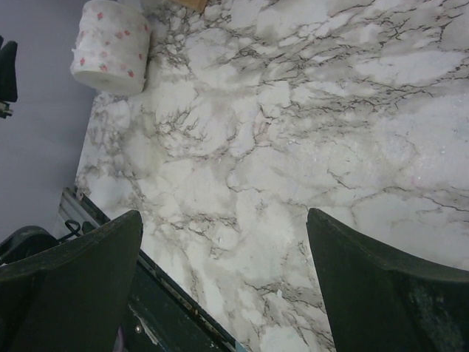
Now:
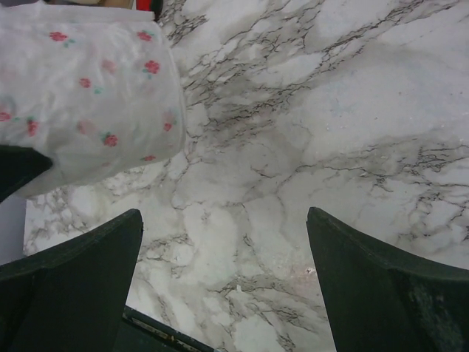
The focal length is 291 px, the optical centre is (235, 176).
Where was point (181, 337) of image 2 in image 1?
[205, 315]
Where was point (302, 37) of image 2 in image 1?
[441, 27]
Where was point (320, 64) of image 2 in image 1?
[457, 68]
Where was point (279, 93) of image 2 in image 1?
[388, 92]
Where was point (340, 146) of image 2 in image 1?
[452, 178]
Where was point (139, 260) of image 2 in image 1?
[179, 228]
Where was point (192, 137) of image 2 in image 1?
[266, 117]
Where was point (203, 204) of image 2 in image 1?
[261, 193]
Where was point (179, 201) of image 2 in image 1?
[235, 182]
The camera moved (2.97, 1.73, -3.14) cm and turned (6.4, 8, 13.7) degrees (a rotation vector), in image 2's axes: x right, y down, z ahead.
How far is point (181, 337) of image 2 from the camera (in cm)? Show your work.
Match in image 1: (205, 315)
Lens distortion: small
Without the rotation = (205, 315) rotated by (-6.4, -8, -13.7) degrees = (201, 369)
Parallax in y = 369 − 337 = 32 px
Pixels from centre = 369 − 176 = 193 px
Depth = (focal length × move down − pixels from centre × move ahead) / parallax = (291 × 1.73 − 193 × (-3.14)) / 32 = (503.43 − (-606.02)) / 32 = 1109.45 / 32 = 34.7 cm
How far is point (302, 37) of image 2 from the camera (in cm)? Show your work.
Match in image 1: (441, 27)
Lens distortion: small
Without the rotation = (441, 27) rotated by (-6.4, -8, -13.7) degrees = (345, 41)
Parallax in x = 345 − 302 = 43 px
Pixels from centre = 345 − 235 = 110 px
Depth = (focal length × move right − pixels from centre × move ahead) / parallax = (291 × 2.97 − 110 × (-3.14)) / 43 = (864.27 − (-345.4)) / 43 = 1209.67 / 43 = 28.1 cm
